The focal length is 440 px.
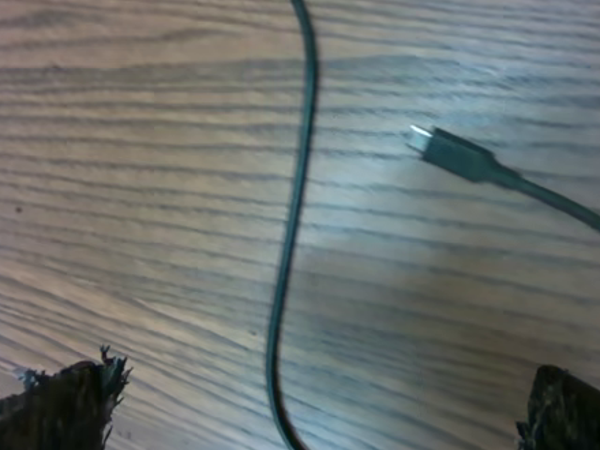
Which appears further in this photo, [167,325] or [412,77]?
[167,325]

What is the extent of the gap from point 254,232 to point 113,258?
0.229 feet

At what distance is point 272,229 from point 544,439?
0.119 meters

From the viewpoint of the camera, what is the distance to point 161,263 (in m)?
0.197

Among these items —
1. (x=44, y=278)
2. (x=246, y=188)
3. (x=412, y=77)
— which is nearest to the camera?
(x=412, y=77)

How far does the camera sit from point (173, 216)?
0.634 feet

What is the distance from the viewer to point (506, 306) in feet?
0.510

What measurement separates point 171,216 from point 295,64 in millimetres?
82

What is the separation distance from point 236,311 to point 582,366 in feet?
0.435

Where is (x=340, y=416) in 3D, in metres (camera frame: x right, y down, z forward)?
(0.016, 0.078, 0.178)

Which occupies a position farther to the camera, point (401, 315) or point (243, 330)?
point (243, 330)

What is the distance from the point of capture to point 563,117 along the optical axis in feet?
0.475

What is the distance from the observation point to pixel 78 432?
8.3 centimetres

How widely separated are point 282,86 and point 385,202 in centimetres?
6.1

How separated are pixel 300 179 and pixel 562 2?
0.109m

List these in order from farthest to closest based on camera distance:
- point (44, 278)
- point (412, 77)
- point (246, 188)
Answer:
point (44, 278), point (246, 188), point (412, 77)

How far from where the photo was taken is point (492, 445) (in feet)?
0.527

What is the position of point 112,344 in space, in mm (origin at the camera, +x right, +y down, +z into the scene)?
(-86, 55, 208)

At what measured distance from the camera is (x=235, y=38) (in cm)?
17.8

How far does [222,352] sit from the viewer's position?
19.2 centimetres

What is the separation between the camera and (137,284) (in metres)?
0.202

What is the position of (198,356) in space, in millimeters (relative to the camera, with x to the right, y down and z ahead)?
(-44, 57, 196)
